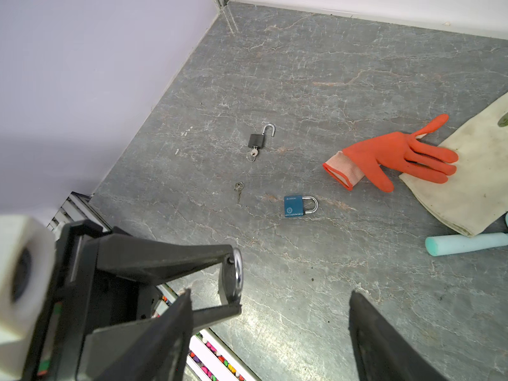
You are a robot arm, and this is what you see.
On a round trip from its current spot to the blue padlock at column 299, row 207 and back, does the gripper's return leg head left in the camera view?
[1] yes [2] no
1
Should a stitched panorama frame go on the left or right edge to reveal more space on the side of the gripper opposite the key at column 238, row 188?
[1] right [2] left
1
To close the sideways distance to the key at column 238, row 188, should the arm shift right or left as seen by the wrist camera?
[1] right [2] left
2
